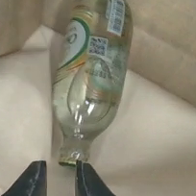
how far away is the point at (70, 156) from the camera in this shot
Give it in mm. ~331 mm
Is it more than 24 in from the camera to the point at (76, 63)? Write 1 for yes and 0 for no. 0
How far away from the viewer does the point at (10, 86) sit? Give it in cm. ~29.1 cm
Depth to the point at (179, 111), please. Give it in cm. ~38.3 cm
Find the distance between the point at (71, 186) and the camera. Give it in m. ~0.320 m
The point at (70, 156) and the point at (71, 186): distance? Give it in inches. ~1.1 in
